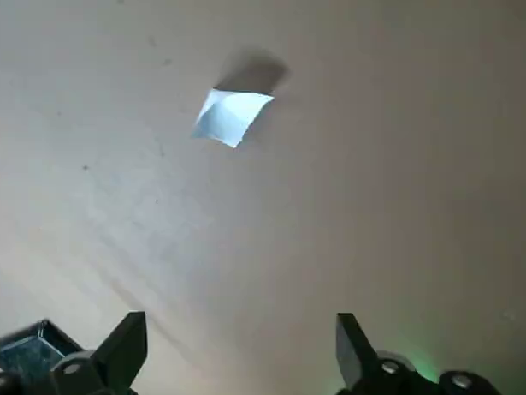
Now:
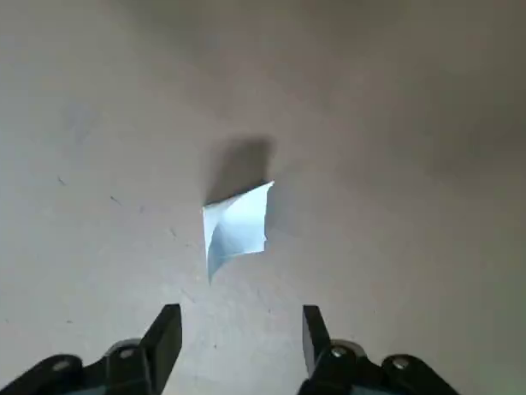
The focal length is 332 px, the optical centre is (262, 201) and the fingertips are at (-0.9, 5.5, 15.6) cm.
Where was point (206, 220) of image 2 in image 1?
[210, 96]
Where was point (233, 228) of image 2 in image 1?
[225, 114]
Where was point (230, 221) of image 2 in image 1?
[227, 107]
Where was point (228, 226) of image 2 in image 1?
[223, 110]
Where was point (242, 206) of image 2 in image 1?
[241, 100]
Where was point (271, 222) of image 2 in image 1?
[253, 131]
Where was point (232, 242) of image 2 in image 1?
[217, 126]
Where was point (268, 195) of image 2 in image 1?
[264, 107]
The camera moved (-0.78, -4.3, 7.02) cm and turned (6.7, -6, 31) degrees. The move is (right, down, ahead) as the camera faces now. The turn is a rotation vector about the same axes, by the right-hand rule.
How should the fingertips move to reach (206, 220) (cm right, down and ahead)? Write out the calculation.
In image 1: (210, 96)
Lens distortion: small
With the camera's turn undone = (210, 96) rotated by (-6.7, 6, -31) degrees = (210, 168)
Parallax in y = 168 − 220 = -52 px
Pixels from centre = 168 − 201 = -33 px
Depth = (focal length × move down − pixels from centre × move ahead) ÷ parallax = (332 × (-4.3) − (-33) × 7.02) ÷ (-52) = (-1427.6 − (-231.66)) ÷ (-52) = -1195.94 ÷ (-52) = 23.0 cm
Right of the camera = (x − centre x) × depth ÷ focal length = (206 − 262) × 23.0 ÷ 332 = -3.9 cm
Down from the camera = (y − centre y) × depth ÷ focal length = (220 − 201) × 23.0 ÷ 332 = 1.3 cm
Offset = (right, down, depth) − fingertips = (-3.9, 1.3, 23.0) − (-0.9, 5.5, 15.6) = (-3.0, -4.2, 7.4) cm
If I closed now, would that point be between the fingertips? no
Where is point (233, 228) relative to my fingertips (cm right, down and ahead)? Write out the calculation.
In image 1: (225, 114)
Lens distortion: small
With the camera's turn undone = (225, 114) rotated by (-6.7, 6, -31) degrees = (231, 175)
Parallax in y = 175 − 228 = -53 px
Pixels from centre = 175 − 201 = -26 px
Depth = (focal length × move down − pixels from centre × move ahead) ÷ parallax = (332 × (-4.3) − (-26) × 7.02) ÷ (-53) = (-1427.6 − (-182.52)) ÷ (-53) = -1245.08 ÷ (-53) = 23.5 cm
Right of the camera = (x − centre x) × depth ÷ focal length = (233 − 262) × 23.5 ÷ 332 = -2.1 cm
Down from the camera = (y − centre y) × depth ÷ focal length = (228 − 201) × 23.5 ÷ 332 = 1.9 cm
Offset = (right, down, depth) − fingertips = (-2.1, 1.9, 23.5) − (-0.9, 5.5, 15.6) = (-1.2, -3.6, 7.9) cm
If I closed now, would that point be between the fingertips? no
